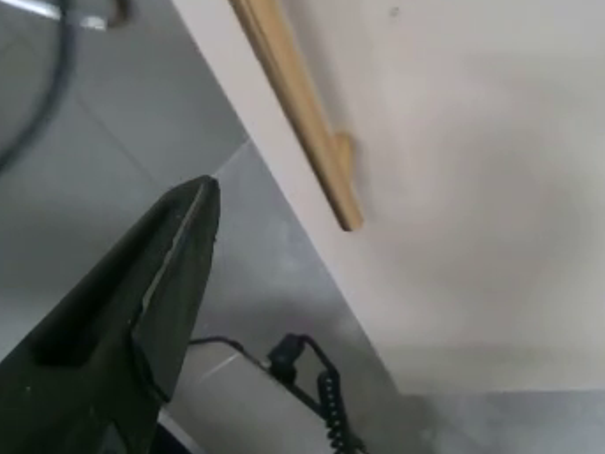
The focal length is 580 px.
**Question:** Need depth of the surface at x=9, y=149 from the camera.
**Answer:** 30.2in

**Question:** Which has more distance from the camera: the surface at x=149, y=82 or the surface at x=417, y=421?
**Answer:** the surface at x=149, y=82

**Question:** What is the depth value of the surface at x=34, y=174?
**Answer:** 31.6in

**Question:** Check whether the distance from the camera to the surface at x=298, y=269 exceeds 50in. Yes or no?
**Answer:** no

